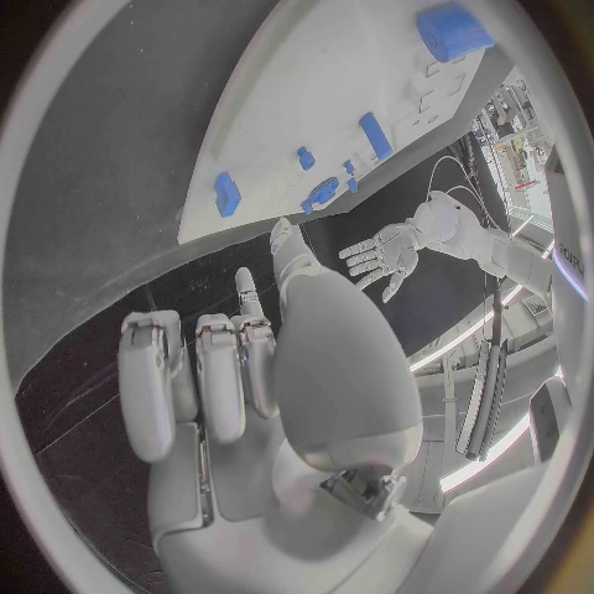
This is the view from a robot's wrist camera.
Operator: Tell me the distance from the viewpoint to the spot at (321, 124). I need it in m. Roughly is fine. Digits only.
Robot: 0.11
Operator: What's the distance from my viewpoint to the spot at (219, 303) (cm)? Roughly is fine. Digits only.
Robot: 74
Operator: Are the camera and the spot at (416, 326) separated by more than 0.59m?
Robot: yes
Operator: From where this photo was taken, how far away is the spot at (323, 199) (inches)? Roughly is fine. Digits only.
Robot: 11
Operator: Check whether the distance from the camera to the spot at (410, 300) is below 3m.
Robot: yes
